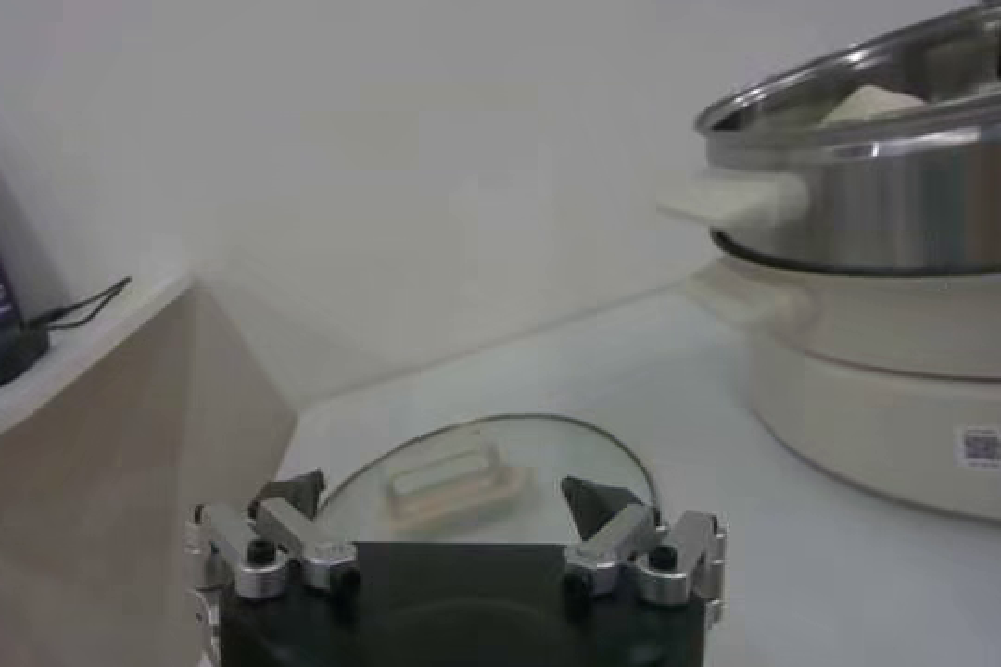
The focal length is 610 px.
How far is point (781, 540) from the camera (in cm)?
34.8
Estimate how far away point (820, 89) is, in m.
0.43
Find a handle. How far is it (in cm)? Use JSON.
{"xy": [729, 199], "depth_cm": 30.7}
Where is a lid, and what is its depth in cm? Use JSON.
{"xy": [462, 486], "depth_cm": 43.0}
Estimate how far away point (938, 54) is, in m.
0.41
